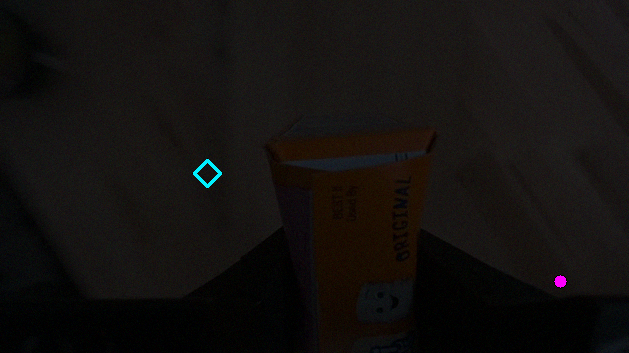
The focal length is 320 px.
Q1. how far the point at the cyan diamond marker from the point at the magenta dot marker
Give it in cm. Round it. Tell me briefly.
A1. It's about 37 cm.

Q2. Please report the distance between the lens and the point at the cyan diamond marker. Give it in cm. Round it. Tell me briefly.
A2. 36 cm from the camera.

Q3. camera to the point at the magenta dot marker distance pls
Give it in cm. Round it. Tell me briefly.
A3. The point at the magenta dot marker sits about 29 cm away.

